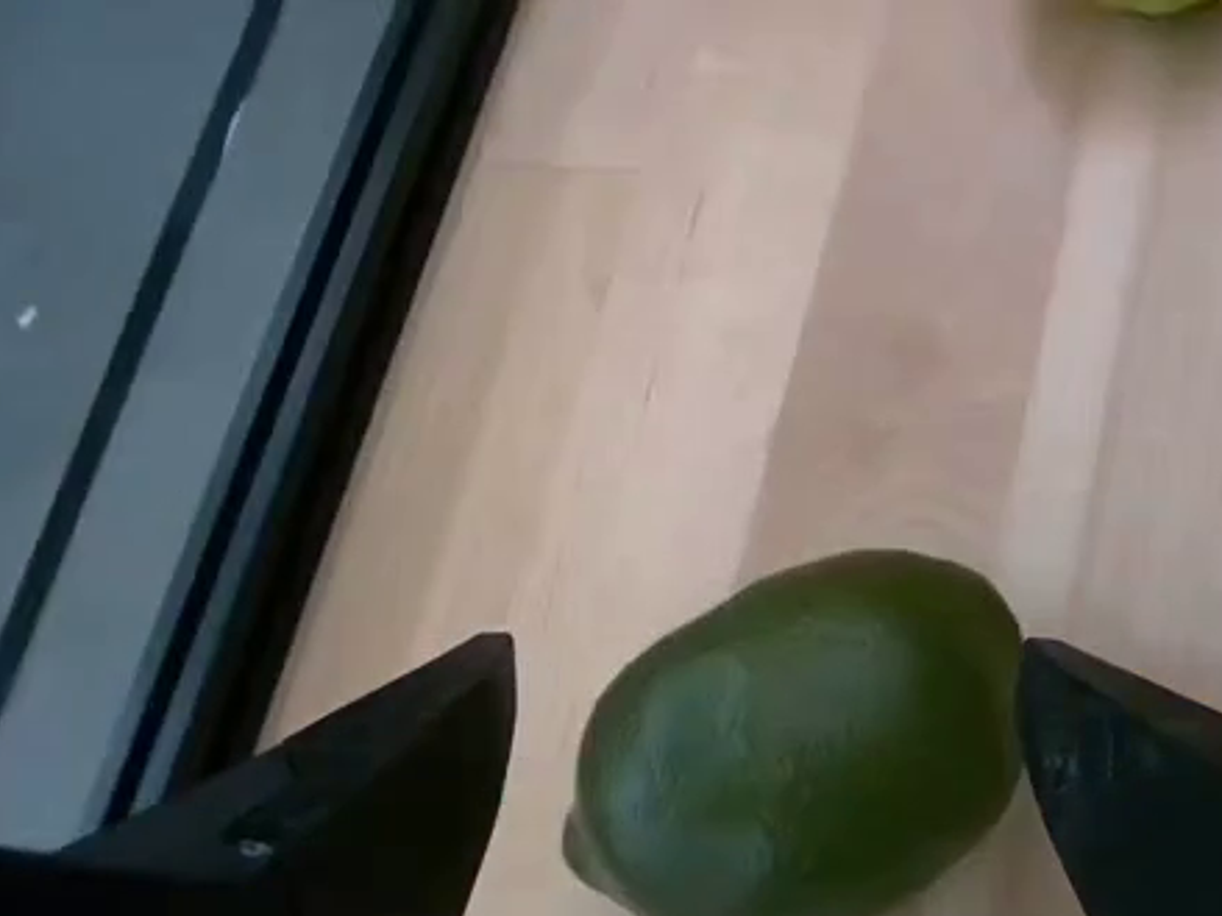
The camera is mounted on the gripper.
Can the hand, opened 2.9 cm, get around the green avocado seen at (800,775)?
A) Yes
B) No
B

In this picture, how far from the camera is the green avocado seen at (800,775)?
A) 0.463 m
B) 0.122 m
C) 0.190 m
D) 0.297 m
B

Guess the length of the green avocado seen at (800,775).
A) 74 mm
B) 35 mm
A

